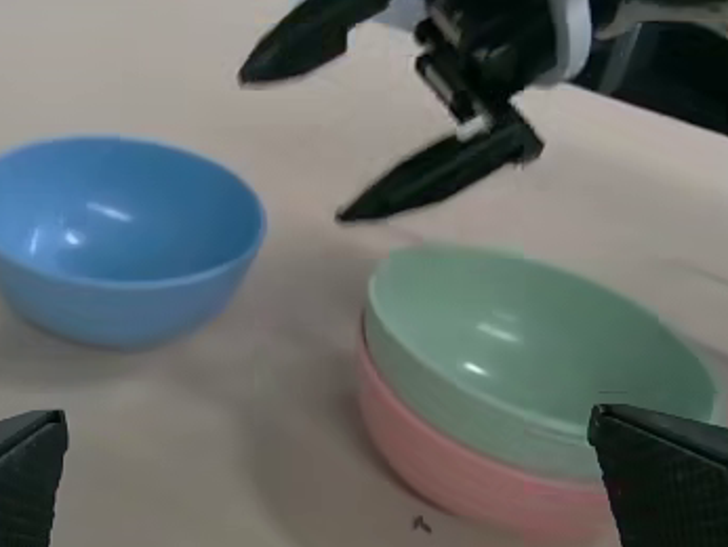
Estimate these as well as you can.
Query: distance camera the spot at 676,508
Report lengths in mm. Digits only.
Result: 86
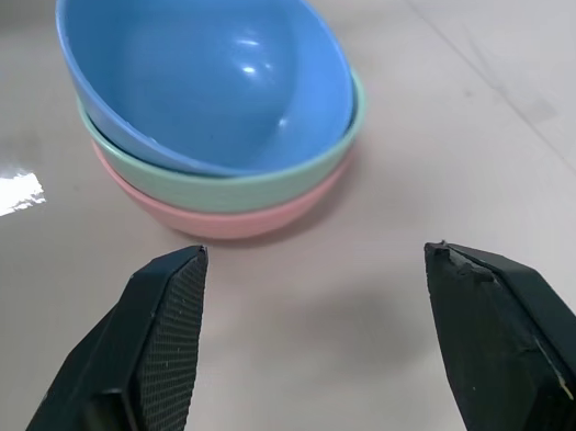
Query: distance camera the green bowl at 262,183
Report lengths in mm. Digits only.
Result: 167
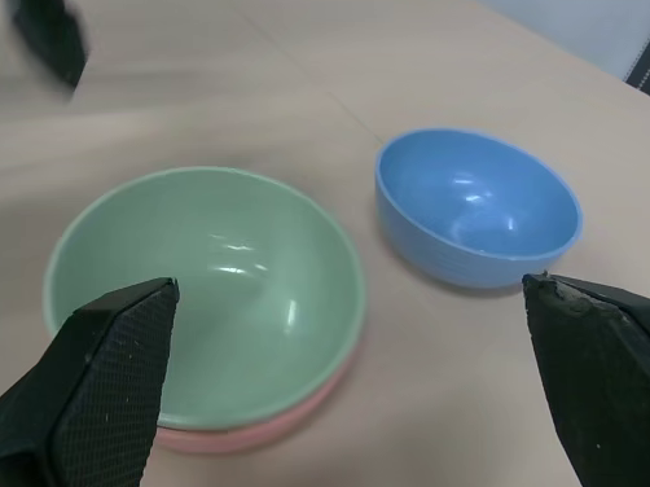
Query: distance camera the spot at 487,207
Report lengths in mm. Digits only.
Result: 373
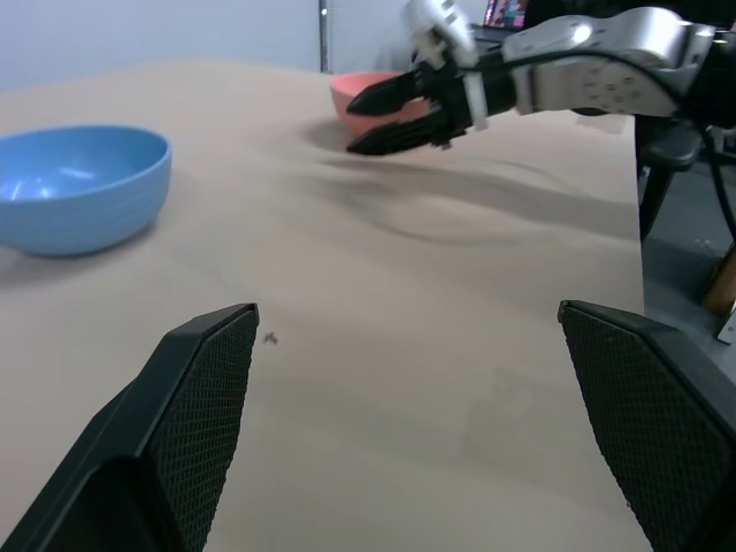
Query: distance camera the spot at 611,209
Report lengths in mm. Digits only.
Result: 387
